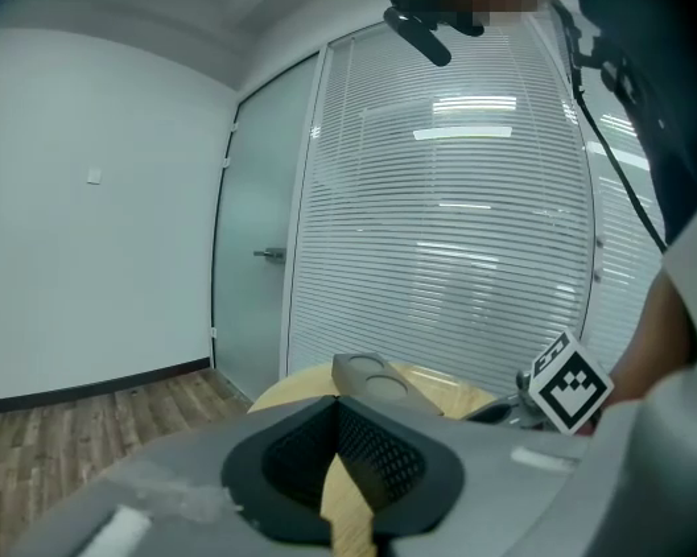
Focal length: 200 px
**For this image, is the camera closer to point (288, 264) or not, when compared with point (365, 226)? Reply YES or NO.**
NO

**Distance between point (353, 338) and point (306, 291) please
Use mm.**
288

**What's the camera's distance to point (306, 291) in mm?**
853

